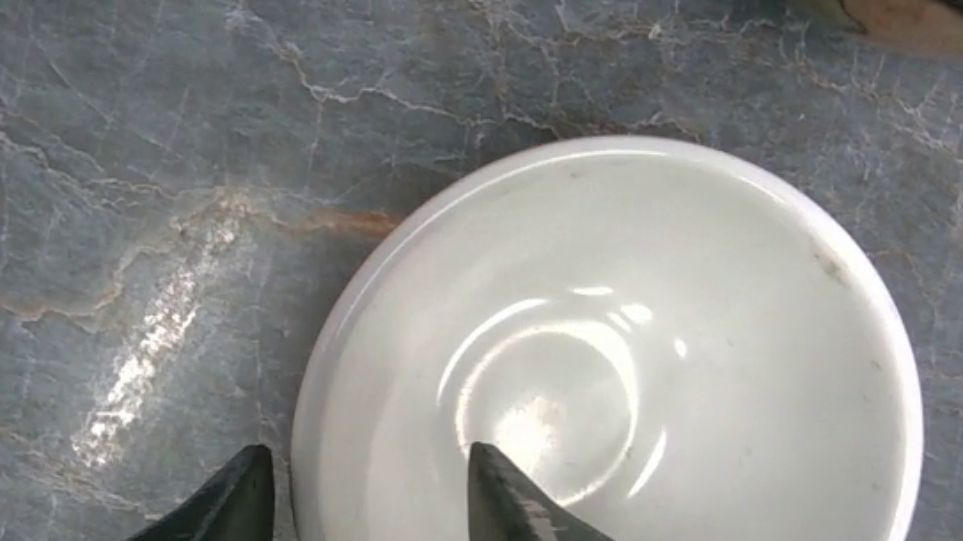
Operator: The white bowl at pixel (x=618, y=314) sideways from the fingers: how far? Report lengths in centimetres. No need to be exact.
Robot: right: 6 cm
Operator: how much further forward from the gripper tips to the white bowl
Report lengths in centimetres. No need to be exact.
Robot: about 4 cm
